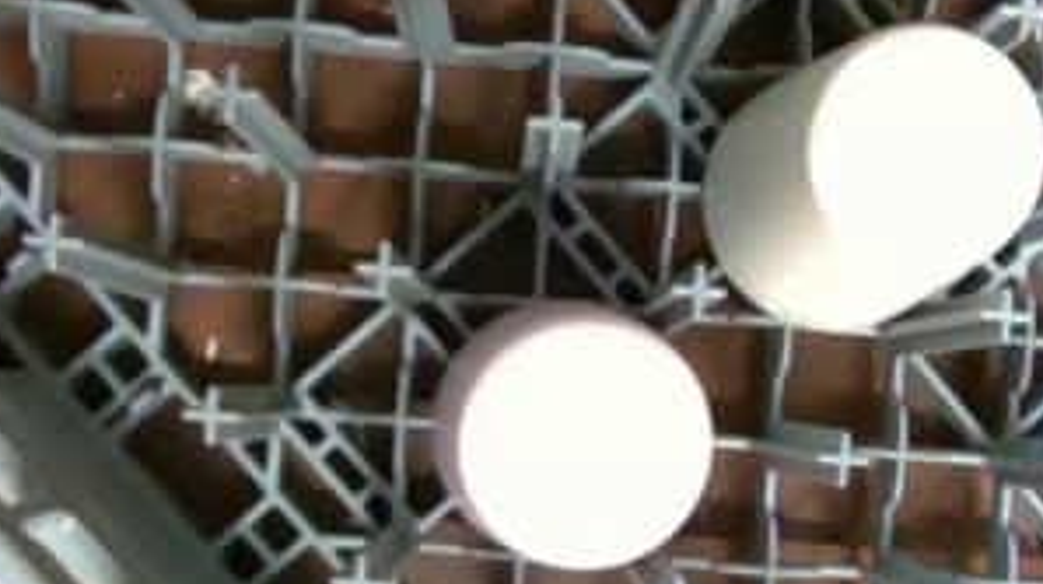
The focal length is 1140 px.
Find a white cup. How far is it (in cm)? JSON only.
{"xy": [876, 162], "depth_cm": 25.8}
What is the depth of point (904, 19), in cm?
34.9
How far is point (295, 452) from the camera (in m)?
0.343
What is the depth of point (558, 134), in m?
0.333
